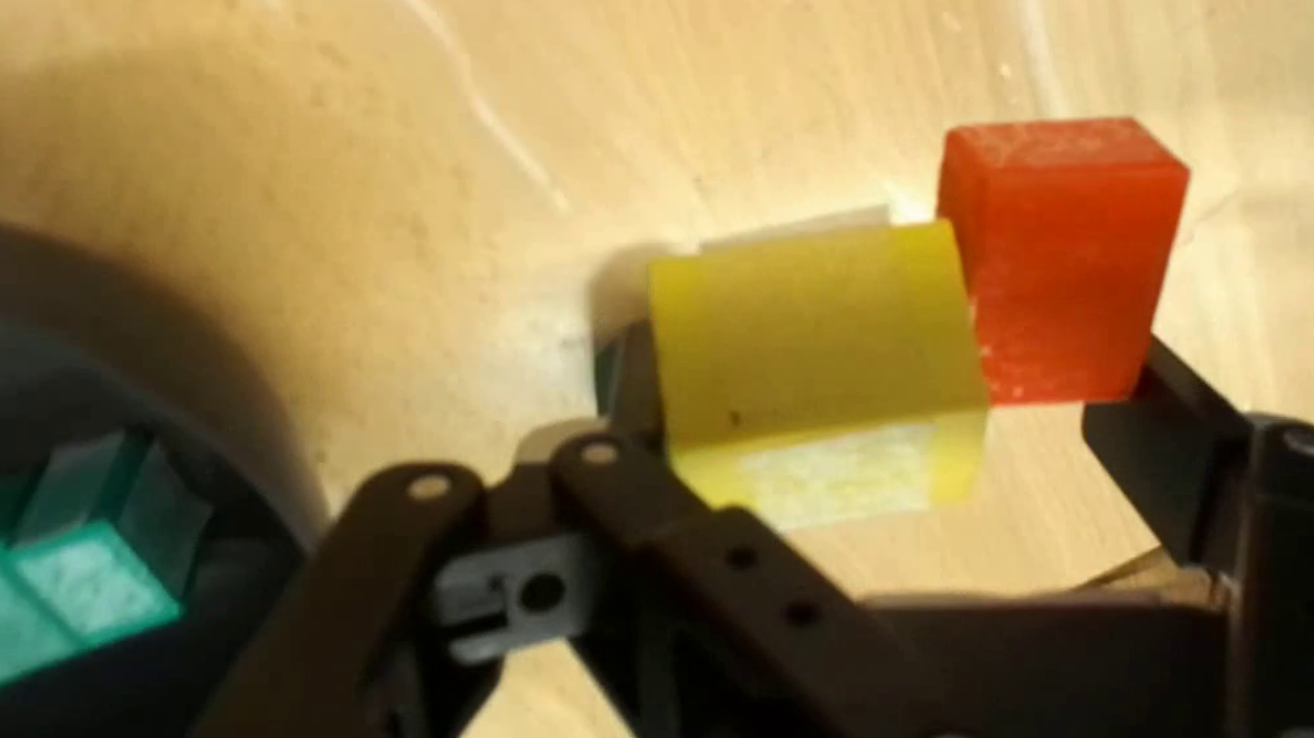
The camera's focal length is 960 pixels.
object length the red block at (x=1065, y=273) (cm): 4.3
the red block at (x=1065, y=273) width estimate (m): 0.030
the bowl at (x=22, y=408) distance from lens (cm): 23.5
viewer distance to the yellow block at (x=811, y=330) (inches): 5.3
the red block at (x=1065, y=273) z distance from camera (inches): 5.6
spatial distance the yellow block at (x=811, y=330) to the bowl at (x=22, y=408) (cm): 21.0
